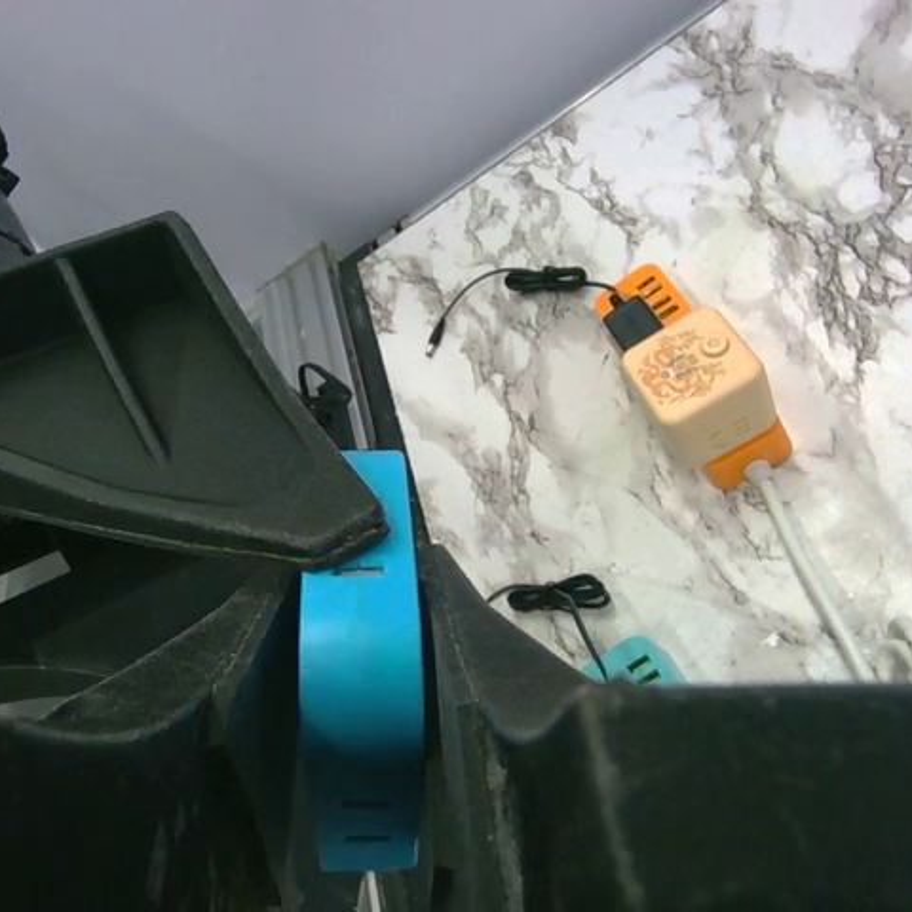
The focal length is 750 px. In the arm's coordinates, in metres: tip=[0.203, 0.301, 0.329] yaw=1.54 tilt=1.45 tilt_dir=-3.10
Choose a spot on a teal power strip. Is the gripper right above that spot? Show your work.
Teal power strip: at (635, 660)
Going straight down, the gripper lands at: (364, 558)
Offset right in the picture ≈ -0.026 m, ignoring height (the point only appears right of the landing spot because of the viewpoint)
Offset up in the picture ≈ 0.058 m, ignoring height (the point only appears below the landing spot because of the viewpoint)
Picture right, in the arm's axes = (cos(yaw), sin(yaw)) = (cos(1.54), sin(1.54)) = (0.031, 1.000)
Picture up, in the arm's axes = (-sin(yaw), cos(yaw)) = (-1.000, 0.031)
Move = offset right × picture right + offset up × picture up = -0.026 × (0.031, 1.000) + 0.058 × (-1.000, 0.031) = (-0.059, -0.024) m
Target = tip + move = (0.203, 0.301) + (-0.059, -0.024) = (0.144, 0.277) m
Length of the move = √((-0.059)² + (-0.024)²) = 0.064 m
Lined up (within 0.02 m)? 0.064 ≥ 0.02, so no
